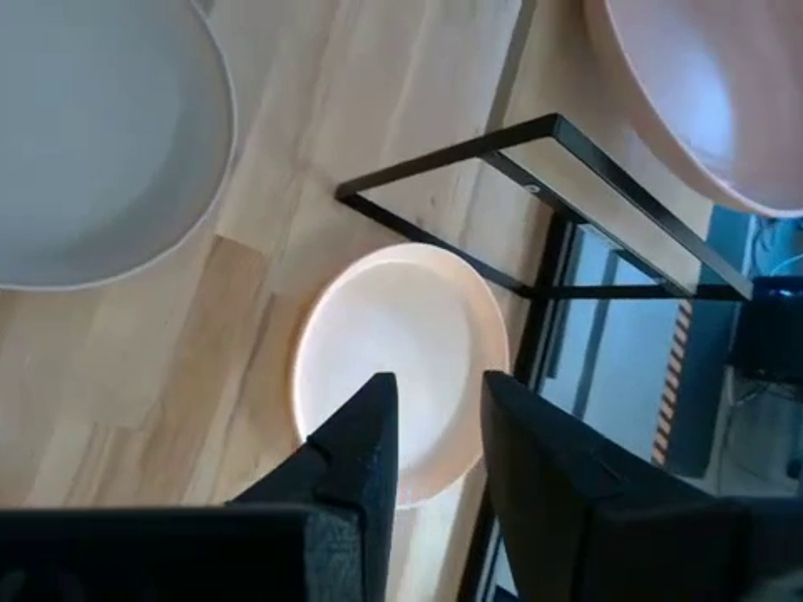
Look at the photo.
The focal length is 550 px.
<question>Looking at this frame, how far are the fingertips from the beige plate near (715,66)? Answer in a sentence.</question>
<answer>Distance is 12.6 inches.</answer>
<question>remaining fingertip advance to the off-white plate near (404,320)? Tell me briefly.</question>
<answer>Around 10.8 inches forward.</answer>
